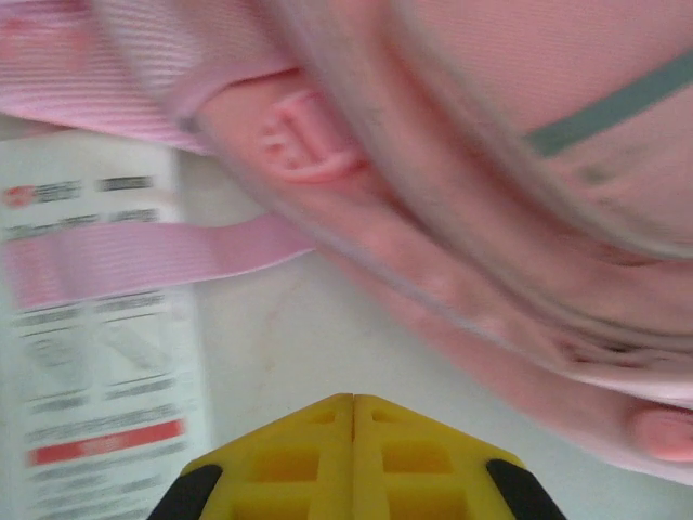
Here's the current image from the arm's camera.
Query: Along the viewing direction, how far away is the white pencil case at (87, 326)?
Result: 16 cm
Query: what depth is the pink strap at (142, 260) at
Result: 17 cm
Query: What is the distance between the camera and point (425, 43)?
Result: 13 cm
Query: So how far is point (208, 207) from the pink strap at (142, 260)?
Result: 3 cm
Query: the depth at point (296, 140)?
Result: 15 cm
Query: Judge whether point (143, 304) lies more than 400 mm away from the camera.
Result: no
